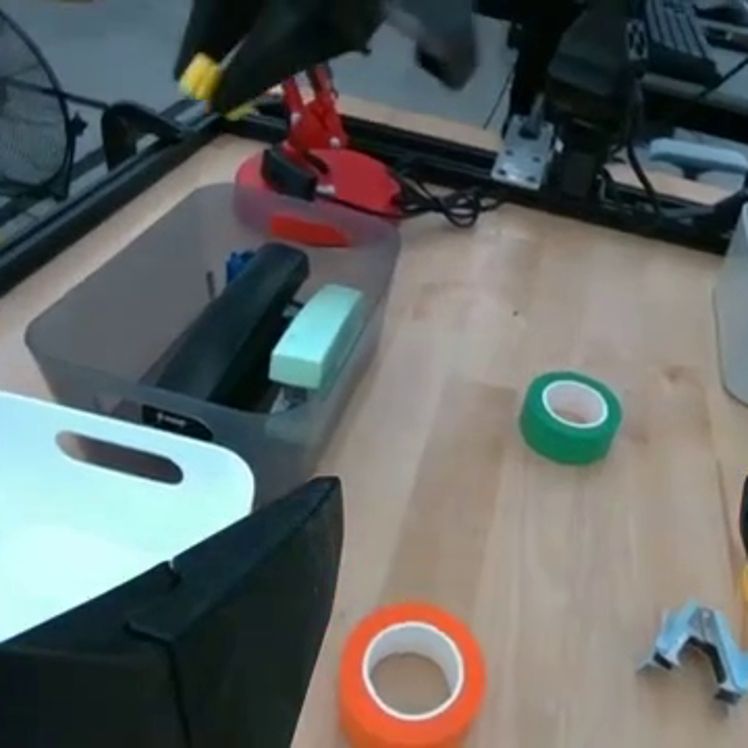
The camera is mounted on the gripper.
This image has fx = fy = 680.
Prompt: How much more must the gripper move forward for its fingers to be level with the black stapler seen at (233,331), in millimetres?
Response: 275 mm.

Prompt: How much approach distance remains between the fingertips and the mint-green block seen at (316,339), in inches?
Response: 10.6 in.

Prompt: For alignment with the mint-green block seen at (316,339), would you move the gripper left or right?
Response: Left.

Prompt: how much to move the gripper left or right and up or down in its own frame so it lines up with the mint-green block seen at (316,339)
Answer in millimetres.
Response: 102 mm to the left, 53 mm down.

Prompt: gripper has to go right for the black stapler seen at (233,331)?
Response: No.

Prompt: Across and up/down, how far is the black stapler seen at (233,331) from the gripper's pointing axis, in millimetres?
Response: 151 mm to the left, 49 mm down.

